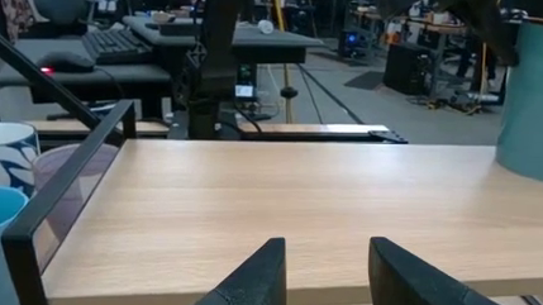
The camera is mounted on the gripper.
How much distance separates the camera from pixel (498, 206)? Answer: 0.275 m.
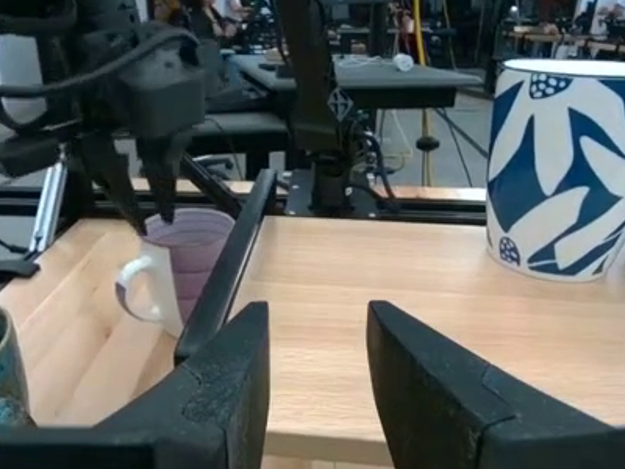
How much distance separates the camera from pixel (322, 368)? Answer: 0.209 m.
